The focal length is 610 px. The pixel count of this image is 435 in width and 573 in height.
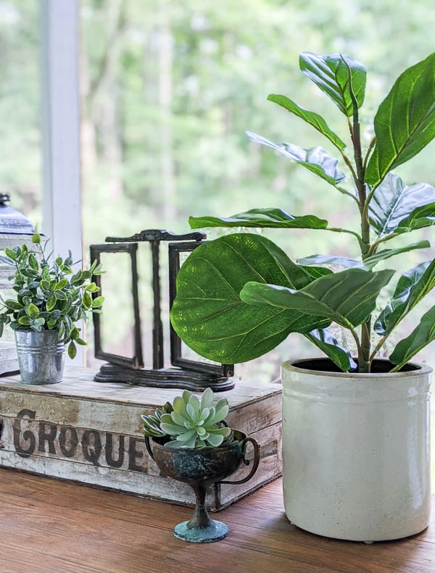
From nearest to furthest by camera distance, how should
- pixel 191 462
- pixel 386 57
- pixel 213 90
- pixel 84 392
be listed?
pixel 191 462
pixel 84 392
pixel 386 57
pixel 213 90

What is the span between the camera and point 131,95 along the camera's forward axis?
491 cm

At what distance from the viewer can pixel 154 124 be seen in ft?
16.0

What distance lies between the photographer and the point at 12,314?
1.24m

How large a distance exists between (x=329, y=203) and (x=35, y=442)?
126 inches

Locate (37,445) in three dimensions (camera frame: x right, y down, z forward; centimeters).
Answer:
(-32, 29, 111)

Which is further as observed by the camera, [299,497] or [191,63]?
[191,63]

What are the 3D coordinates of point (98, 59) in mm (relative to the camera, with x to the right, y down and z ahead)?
(-956, -1829, 4949)

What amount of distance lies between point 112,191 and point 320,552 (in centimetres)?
428

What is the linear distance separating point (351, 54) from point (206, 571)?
3553 mm

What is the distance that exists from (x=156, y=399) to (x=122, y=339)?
3010 millimetres

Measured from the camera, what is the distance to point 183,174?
15.6 feet

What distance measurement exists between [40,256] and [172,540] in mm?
764

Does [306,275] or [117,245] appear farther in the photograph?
[117,245]

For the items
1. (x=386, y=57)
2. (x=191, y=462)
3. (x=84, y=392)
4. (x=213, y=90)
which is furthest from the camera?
(x=213, y=90)

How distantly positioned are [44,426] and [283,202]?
3379mm

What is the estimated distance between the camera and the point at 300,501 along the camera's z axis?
2.81 ft

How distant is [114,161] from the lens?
16.1ft

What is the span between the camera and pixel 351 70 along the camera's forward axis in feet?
2.73

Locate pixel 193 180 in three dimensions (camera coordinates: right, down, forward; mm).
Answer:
(-180, -808, 4688)

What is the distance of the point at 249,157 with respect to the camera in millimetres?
4461

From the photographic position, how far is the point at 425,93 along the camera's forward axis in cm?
75

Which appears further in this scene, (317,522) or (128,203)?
(128,203)
